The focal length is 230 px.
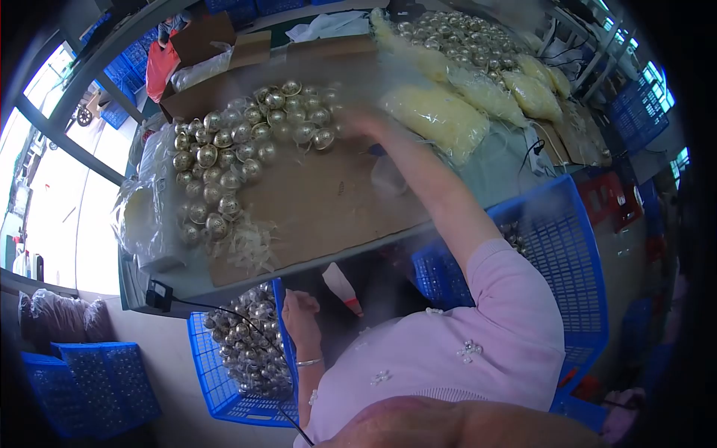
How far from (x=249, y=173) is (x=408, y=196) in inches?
14.18

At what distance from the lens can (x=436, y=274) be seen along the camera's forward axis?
0.860 m

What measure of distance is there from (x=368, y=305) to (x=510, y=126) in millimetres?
731

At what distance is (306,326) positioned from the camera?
1.347 ft

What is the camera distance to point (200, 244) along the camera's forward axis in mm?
488

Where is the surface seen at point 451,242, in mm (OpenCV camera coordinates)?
(152, 28, 298)

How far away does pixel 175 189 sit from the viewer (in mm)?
486

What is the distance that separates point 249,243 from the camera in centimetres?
46.9

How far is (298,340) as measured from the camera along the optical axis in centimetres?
39.4

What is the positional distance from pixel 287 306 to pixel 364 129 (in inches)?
15.04

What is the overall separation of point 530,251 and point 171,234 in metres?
1.238

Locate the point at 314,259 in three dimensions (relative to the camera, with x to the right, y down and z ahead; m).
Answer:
(-0.061, 0.080, 0.491)

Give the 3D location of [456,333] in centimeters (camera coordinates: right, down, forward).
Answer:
(12.9, 12.7, 21.7)

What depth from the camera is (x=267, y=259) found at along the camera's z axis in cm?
47.4

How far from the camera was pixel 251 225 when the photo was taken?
1.577 feet

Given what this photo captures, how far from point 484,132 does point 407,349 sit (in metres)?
0.604

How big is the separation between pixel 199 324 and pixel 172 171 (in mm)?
719

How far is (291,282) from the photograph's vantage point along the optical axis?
2.201 feet
